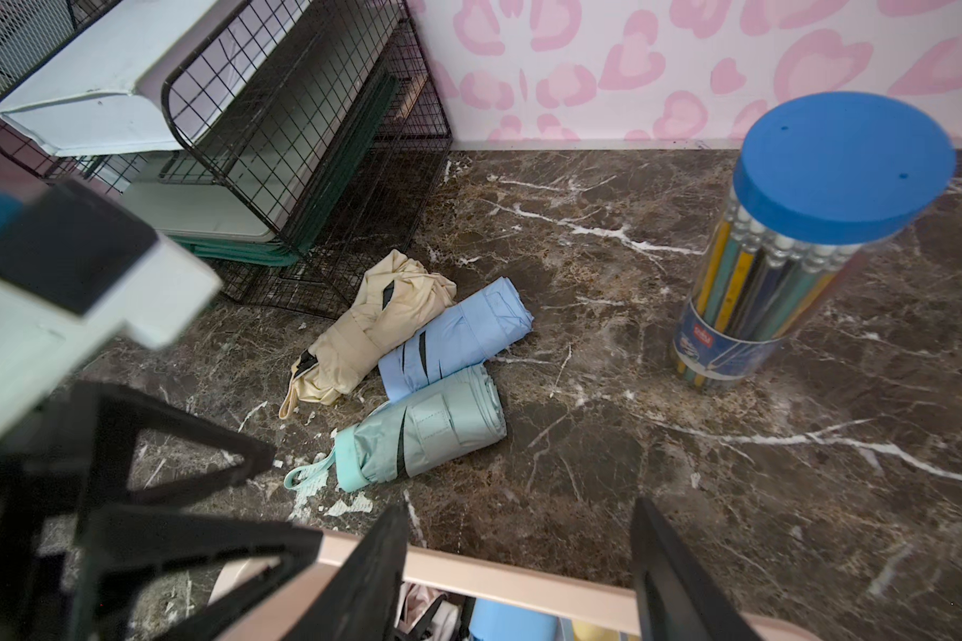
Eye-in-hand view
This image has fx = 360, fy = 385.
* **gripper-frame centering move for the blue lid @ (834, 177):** 12.5 cm to the right, 7.3 cm up
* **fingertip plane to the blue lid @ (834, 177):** 8.7 cm
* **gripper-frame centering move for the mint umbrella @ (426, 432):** 6.8 cm to the left, 13.0 cm down
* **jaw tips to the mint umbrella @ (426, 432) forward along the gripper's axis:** 17.4 cm
